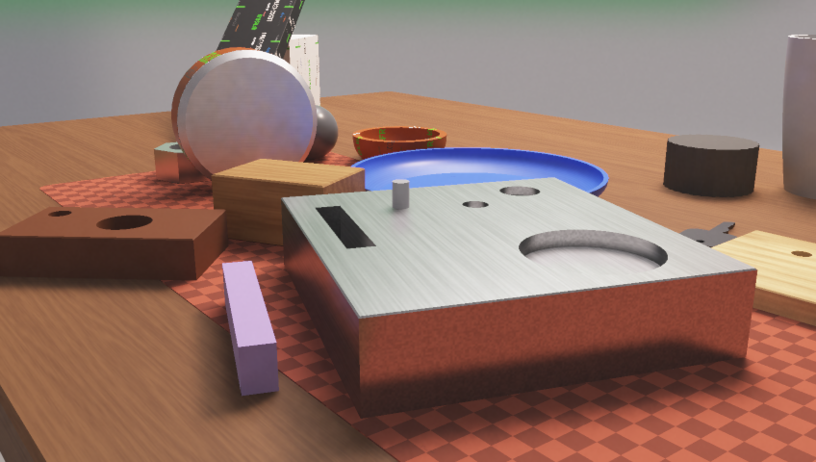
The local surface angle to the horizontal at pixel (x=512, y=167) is 27°.
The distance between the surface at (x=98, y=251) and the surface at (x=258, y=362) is 13.3 centimetres.
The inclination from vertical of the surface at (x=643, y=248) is 0°.
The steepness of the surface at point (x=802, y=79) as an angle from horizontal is 87°.
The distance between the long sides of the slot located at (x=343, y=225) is 1.1 centimetres.
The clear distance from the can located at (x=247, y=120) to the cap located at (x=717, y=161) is 22.0 centimetres.
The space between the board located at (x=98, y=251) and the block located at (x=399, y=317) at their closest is 3.3 centimetres.
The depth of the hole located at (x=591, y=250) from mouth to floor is 0.7 centimetres.
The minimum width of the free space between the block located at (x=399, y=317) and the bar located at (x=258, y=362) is 1.8 centimetres.
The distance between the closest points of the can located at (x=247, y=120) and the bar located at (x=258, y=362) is 17.7 centimetres.
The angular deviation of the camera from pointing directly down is 73°.
